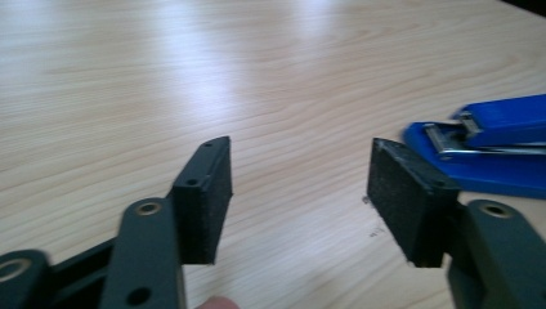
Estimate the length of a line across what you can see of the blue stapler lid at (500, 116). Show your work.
Physical size ≈ 2.6 cm
Edges: (499, 100), (502, 144)
Size in pixels = √((502 − 499)² + (144 − 100)²) = 44 px
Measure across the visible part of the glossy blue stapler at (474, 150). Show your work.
Physical size ≈ 5.0 cm
Edges: (474, 103), (474, 189)
Size in pixels = 189 − 103 = 86 px
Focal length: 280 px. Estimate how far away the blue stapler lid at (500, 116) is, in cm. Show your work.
Depth = focal length × physical size ÷ size in pixels = 280 × 2.6 ÷ 44 = 16.5 cm
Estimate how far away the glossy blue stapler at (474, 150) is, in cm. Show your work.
Depth = focal length × physical size ÷ size in pixels = 280 × 5.0 ÷ 86 = 16.3 cm
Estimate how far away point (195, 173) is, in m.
0.076
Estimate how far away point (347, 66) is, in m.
0.254
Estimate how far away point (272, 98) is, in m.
0.208
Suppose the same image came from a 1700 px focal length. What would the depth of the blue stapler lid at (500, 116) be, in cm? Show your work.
Depth = focal length × physical size ÷ size in pixels = 1700 × 2.6 ÷ 44 = 100.5 cm
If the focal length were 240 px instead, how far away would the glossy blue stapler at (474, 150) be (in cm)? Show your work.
Depth = focal length × physical size ÷ size in pixels = 240 × 5.0 ÷ 86 = 14.0 cm
